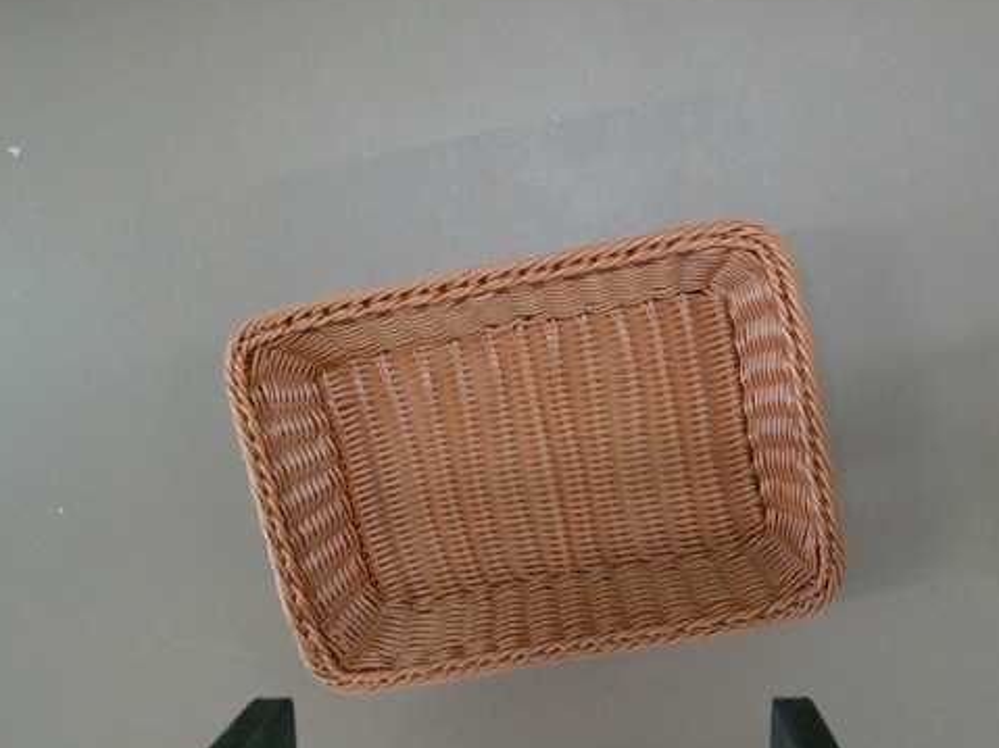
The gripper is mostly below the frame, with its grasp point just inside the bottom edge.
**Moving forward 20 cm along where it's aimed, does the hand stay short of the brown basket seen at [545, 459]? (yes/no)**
Yes

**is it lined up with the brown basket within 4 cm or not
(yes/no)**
Yes

